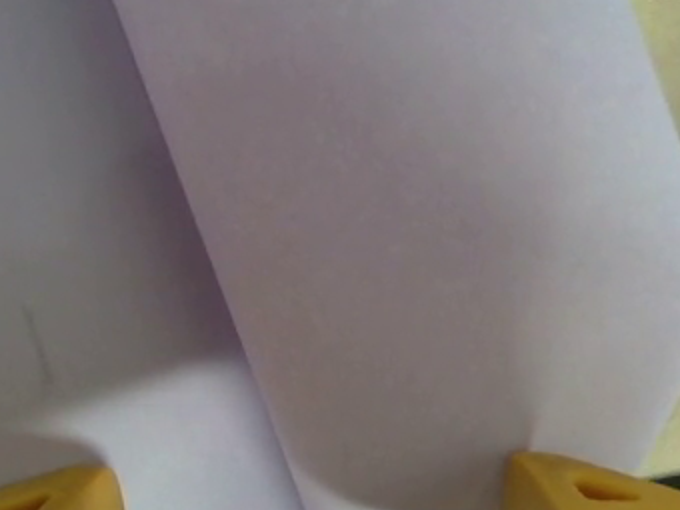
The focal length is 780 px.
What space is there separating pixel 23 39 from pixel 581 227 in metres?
0.069

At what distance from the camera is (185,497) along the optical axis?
0.103 metres

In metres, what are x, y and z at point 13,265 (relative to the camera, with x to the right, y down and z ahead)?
(-0.033, 0.001, 0.076)

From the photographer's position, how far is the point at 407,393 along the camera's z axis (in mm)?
102

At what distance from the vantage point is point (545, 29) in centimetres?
9.3

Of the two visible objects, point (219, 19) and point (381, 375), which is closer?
point (219, 19)

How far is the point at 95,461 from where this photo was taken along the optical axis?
9.1 cm

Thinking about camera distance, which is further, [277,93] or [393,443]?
[393,443]

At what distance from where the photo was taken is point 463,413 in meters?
0.104

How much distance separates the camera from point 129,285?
3.40 inches

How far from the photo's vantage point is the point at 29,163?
0.074m

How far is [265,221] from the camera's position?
0.288 ft

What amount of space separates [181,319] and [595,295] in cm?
5.3

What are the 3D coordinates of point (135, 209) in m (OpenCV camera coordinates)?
(-0.022, -0.005, 0.084)

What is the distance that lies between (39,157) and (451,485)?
0.229 ft

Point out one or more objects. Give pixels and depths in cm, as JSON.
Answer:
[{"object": "paper", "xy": [365, 133], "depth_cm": 8.7}]

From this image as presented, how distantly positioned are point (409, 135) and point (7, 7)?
0.145 feet
